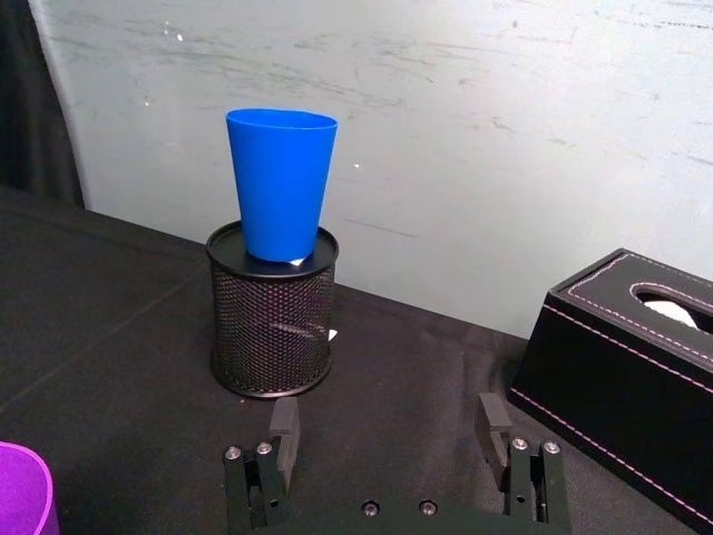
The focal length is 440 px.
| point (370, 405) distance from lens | 11.9 inches |
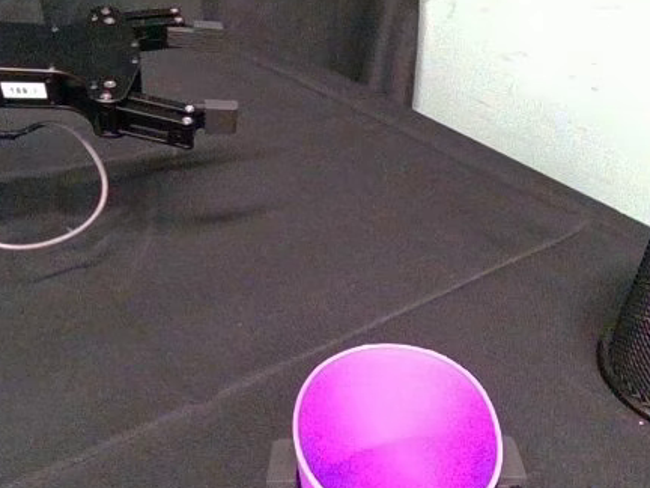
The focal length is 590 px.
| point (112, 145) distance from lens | 20.4 inches |
